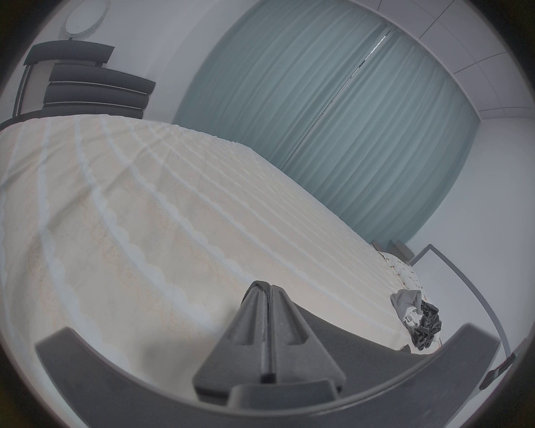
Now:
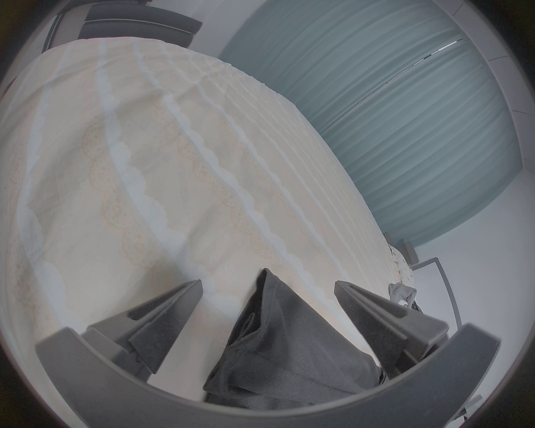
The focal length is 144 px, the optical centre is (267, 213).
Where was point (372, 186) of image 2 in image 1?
[345, 202]
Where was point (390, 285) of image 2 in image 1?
[392, 296]
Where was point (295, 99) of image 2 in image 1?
[252, 142]
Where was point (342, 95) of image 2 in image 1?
[294, 127]
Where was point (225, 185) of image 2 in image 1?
[152, 284]
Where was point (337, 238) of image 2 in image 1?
[309, 287]
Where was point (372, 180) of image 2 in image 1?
[343, 197]
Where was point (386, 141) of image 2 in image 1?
[344, 157]
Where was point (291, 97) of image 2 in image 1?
[247, 141]
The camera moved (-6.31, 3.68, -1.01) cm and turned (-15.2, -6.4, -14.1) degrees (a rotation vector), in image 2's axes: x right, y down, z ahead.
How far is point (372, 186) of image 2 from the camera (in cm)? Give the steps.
In image 1: (345, 202)
Lens distortion: too large to triangulate
Depth ≈ 126.7 cm
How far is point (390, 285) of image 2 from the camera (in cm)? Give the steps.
In image 1: (392, 296)
Lens distortion: too large to triangulate
Depth ≈ 48.9 cm
